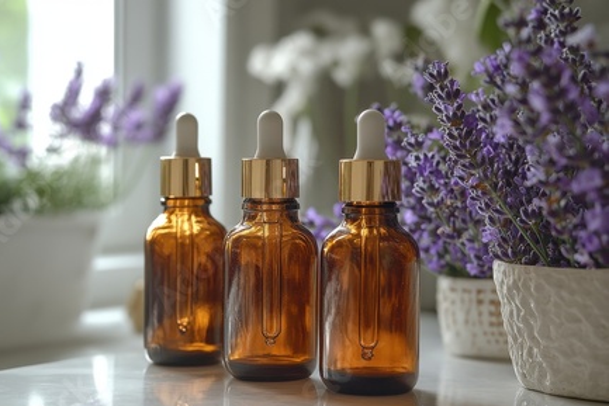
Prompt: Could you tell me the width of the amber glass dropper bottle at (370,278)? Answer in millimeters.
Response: About 35 mm, judging by the image.

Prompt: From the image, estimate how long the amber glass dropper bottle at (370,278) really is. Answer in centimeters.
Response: Roughly 10.5 cm.

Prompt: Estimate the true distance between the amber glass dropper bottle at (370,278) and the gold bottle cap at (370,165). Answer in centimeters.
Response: Somewhere around 4.3 cm.

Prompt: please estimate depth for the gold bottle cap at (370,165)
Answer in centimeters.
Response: The gold bottle cap at (370,165) sits about 57.3 cm away.

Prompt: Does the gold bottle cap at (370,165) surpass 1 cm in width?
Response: Yes

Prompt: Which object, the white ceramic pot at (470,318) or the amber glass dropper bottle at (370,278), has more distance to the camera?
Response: The white ceramic pot is more distant.

